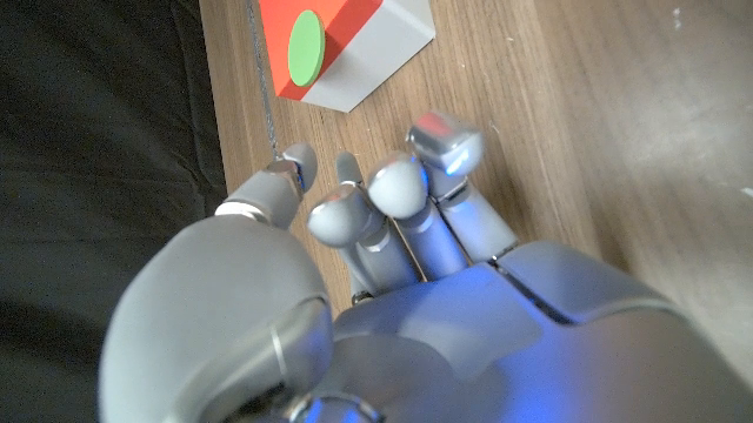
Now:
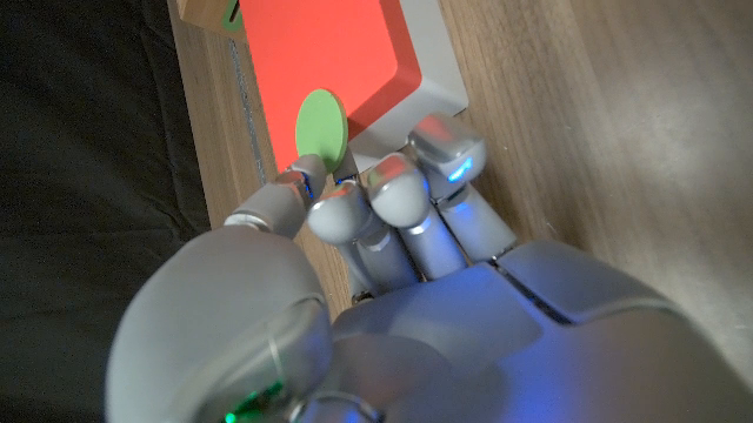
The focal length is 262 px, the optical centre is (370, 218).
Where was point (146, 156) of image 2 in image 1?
[170, 116]
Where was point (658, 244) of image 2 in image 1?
[575, 133]
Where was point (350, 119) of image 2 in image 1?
[327, 35]
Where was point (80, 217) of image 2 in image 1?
[112, 164]
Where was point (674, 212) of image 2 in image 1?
[588, 102]
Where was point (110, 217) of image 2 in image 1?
[137, 167]
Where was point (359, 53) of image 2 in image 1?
out of view
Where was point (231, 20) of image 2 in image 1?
out of view
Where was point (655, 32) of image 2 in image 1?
out of view
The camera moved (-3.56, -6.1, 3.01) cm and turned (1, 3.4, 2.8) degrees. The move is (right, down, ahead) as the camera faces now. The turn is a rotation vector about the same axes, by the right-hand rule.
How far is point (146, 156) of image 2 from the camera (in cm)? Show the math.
Match in image 1: (170, 116)
Lens distortion: small, but non-square pixels can throw off triangulation
Depth by eye: about 52.4 cm
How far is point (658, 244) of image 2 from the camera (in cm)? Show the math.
Match in image 1: (575, 133)
Lens distortion: small
Without the rotation = (575, 133) rotated by (-1, -3.4, -2.8) degrees = (546, 132)
Disparity in x = 546 - 658 = -112 px
Pixels from centre = 546 - 370 = 176 px
Depth = (focal length * move right - pixels from centre * move ahead) / disparity = (262 * (-3.56) - 176 * 3.01) / (-112) = (-932.72 - 529.76) / (-112) = -1462.48 / (-112) = 13.1 cm
